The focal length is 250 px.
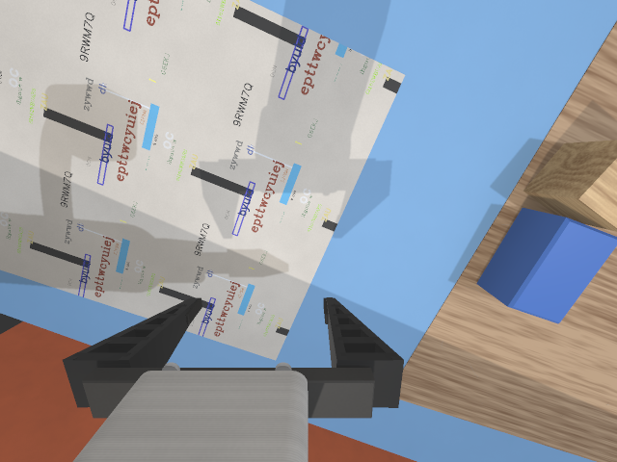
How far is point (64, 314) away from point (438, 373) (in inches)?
11.21

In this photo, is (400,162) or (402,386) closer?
(400,162)

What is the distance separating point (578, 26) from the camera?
13.2 cm

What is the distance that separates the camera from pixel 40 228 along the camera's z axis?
0.16 m

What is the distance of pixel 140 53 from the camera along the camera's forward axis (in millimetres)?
135

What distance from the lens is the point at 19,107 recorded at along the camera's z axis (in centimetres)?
14.3

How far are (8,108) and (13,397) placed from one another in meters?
0.42

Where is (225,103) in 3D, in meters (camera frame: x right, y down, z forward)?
(-0.048, -0.073, 0.142)

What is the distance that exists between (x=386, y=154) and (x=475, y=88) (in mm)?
59

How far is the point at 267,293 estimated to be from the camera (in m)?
0.18

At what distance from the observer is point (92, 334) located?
0.19 metres

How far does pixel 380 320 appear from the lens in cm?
18.2

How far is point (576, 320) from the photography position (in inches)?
7.12

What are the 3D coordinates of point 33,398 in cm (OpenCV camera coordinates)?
(-38.4, 23.5, 34.7)

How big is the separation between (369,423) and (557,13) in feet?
0.98

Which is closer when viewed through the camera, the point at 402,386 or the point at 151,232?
the point at 151,232
